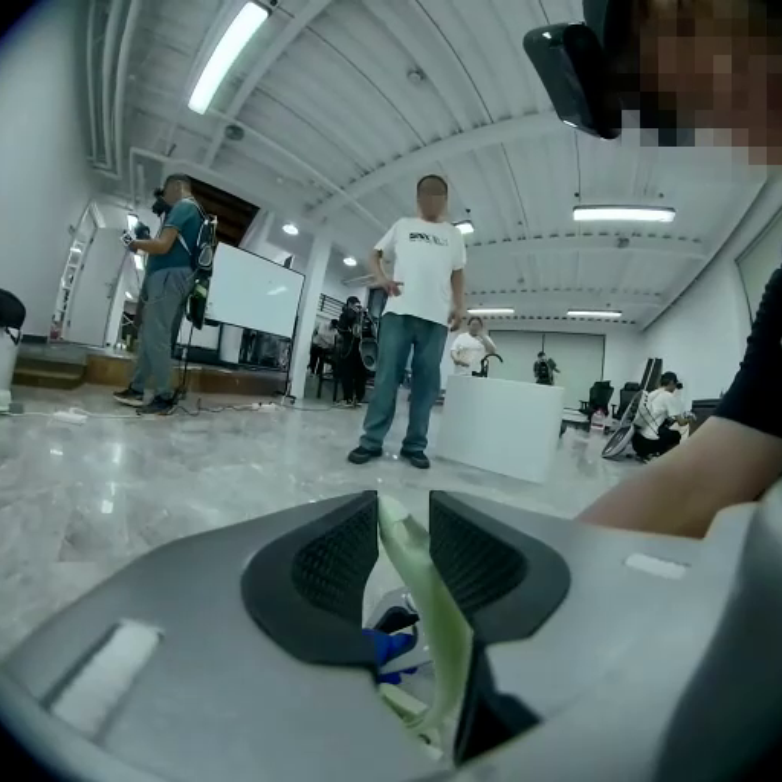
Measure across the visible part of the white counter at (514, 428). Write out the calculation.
True size ≈ 70.9 cm
Edges: (442, 414), (558, 437)
Size in pixels = sqrt((558 - 442)^2 + (437 - 414)^2) = 118 px
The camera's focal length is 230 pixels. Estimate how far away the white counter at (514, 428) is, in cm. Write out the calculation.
Distance from the camera = focal length * true size / size in pixels = 230 * 70.9 / 118 = 138.2 cm
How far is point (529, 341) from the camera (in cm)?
475.3
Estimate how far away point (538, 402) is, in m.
1.174
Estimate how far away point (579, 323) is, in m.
4.271
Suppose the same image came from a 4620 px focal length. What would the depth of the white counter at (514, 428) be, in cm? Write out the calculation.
Distance from the camera = focal length * true size / size in pixels = 4620 * 70.9 / 118 = 2775.9 cm
